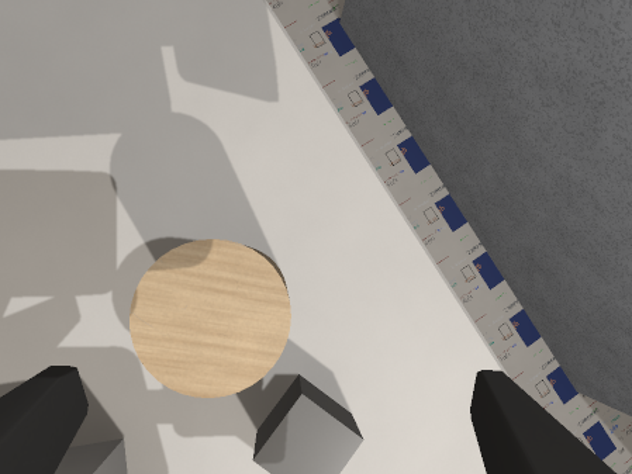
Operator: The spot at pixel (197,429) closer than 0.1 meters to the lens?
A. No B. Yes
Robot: A.
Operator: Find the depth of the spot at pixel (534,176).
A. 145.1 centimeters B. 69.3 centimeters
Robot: B.
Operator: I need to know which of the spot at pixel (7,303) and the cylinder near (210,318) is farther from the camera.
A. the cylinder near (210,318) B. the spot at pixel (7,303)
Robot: B.
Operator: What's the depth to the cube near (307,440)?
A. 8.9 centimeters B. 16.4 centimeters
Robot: B.
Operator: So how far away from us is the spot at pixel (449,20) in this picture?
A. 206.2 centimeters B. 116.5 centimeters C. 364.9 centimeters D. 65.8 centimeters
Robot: D.
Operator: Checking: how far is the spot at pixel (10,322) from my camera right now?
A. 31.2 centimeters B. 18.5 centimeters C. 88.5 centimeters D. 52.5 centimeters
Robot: B.
